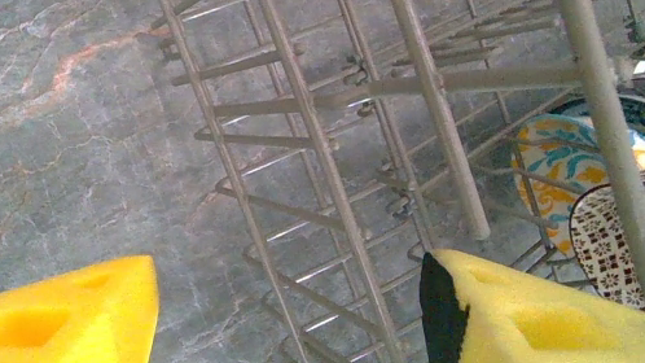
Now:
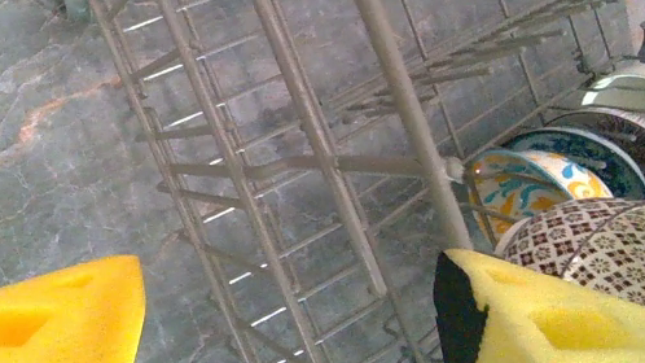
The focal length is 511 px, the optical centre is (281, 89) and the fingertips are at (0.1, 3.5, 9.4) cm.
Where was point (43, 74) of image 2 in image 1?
[77, 19]
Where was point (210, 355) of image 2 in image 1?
[244, 321]
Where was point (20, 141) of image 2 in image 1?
[53, 90]
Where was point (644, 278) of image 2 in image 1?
out of view
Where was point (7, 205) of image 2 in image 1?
[39, 156]
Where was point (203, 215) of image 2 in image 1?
[246, 168]
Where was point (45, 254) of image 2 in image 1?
[79, 209]
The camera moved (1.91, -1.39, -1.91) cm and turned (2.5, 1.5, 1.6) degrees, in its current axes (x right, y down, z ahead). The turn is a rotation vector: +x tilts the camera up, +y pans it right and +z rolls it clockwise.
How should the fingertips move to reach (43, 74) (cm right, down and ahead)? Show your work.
Same point in image 1: (77, 19)
Lens distortion: small
With the camera's turn undone = (77, 19) rotated by (-2.5, -1.5, -1.6) degrees = (61, 47)
Disparity in y = 47 - 74 = -27 px
Pixels from centre = 47 - 89 = -42 px
Depth = (focal length · move down - pixels from centre · move ahead) / disparity = (511 · (-1.39) - (-42) · (-1.91)) / (-27) = (-710.29 - 80.22) / (-27) = -790.51 / (-27) = 29.3 cm
Right of the camera = (x - centre x) · depth / focal length = (43 - 281) · 29.3 / 511 = -13.6 cm
Down from the camera = (y - centre y) · depth / focal length = (74 - 89) · 29.3 / 511 = -0.9 cm
From the fingertips = (right, down, depth) - fingertips = (-13.6, -0.9, 29.3) - (0.1, 3.5, 9.4) = (-13.7, -4.4, 19.9) cm
Would closing now pinch that exact spot? no
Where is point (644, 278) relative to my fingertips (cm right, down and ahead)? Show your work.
Same point in image 1: out of view, so can't triangulate
Depth ≈ 23.5 cm
Right of the camera ≈ 16.9 cm
Down from the camera ≈ 8.8 cm
From the fingertips = (right, down, depth) - fingertips = (16.9, 8.8, 23.5) - (0.1, 3.5, 9.4) = (16.8, 5.3, 14.1) cm
Would closing now pinch that exact spot? no
